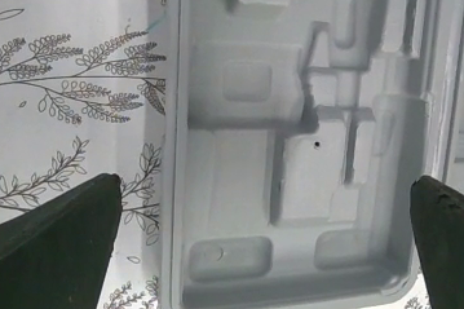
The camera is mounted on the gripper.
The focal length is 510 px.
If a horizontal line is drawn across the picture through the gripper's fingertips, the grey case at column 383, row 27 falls above it.
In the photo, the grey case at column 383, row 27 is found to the right of the gripper.
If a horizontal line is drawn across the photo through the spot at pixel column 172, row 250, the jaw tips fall above it.
